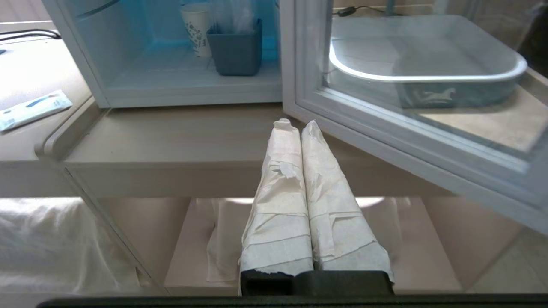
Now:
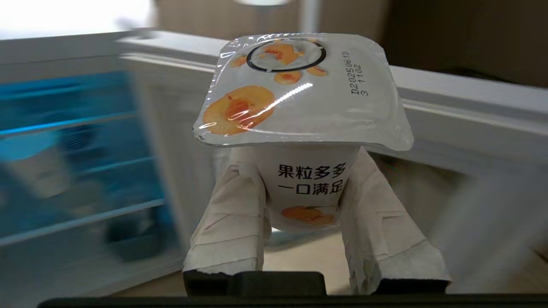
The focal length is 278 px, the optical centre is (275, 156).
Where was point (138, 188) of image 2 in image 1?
out of view
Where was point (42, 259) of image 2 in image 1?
[157, 65]
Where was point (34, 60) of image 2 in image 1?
out of view
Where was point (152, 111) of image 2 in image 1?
out of view
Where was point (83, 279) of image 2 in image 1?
[183, 80]
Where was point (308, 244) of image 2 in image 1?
[423, 111]
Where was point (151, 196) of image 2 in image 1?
out of view
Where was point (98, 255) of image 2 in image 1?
[200, 69]
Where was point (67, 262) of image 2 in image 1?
[175, 69]
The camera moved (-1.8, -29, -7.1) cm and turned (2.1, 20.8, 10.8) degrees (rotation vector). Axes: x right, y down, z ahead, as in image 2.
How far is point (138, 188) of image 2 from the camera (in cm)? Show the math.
Same point in image 1: out of view, so can't triangulate
Estimated depth ≈ 48.6 cm
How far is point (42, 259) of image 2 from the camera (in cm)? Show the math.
Same point in image 1: (157, 65)
Lens distortion: small
Corrected for the turn = (157, 65) rotated by (-2.1, -20.8, -10.8) degrees = (-9, 93)
Shift in y = 93 - 259 = -166 px
Pixels from centre = 93 - 156 = -63 px
Depth = (focal length * move down - pixels from centre * move ahead) / shift = (278 * (-29) - (-63) * (-7.1)) / (-166) = (-8062 - 447.3) / (-166) = -8509.3 / (-166) = 51.3 cm
